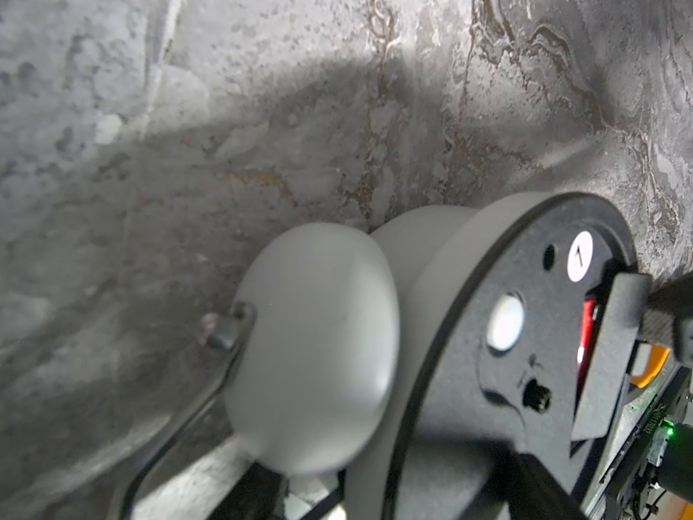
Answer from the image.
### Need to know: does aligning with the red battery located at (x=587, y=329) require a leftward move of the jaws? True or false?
false

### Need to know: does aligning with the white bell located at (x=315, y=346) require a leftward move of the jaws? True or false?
true

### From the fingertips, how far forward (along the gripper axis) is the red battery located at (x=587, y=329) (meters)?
0.031 m

